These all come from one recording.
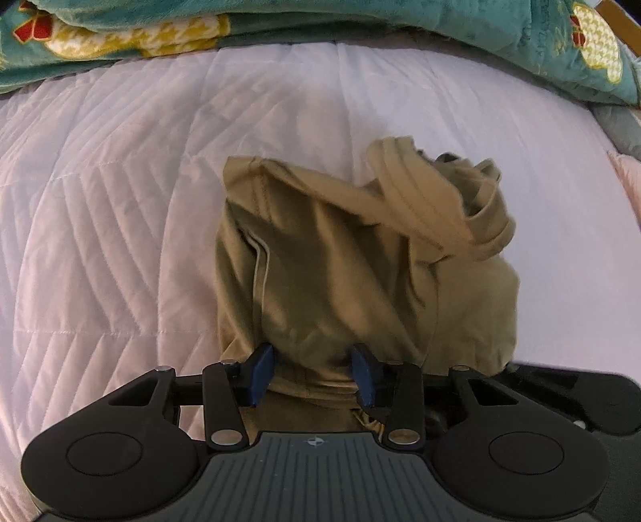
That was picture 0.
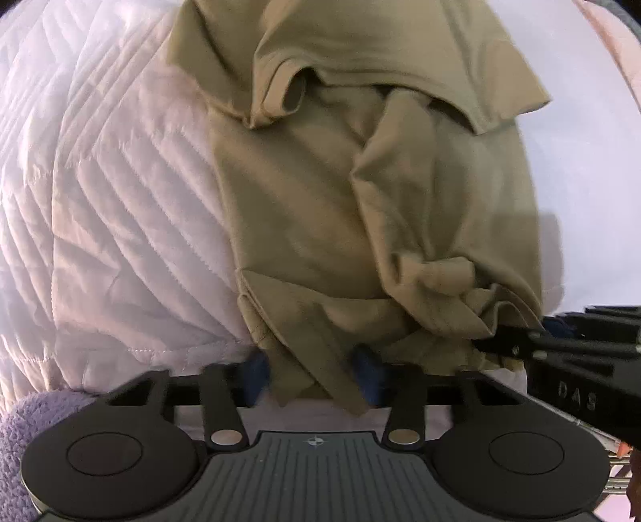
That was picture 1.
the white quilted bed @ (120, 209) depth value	13.7 cm
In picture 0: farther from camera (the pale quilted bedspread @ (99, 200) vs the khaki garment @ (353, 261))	The pale quilted bedspread
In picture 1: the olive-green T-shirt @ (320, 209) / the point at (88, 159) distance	14.5 cm
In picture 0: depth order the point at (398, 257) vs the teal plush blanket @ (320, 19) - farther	The teal plush blanket @ (320, 19)
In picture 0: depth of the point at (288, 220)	13.9 cm
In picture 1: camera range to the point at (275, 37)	12.1 cm
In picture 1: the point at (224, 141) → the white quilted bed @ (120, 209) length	6.9 cm
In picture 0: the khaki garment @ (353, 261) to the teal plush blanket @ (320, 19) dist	28.6 cm
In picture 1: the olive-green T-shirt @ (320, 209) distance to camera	14.4 cm
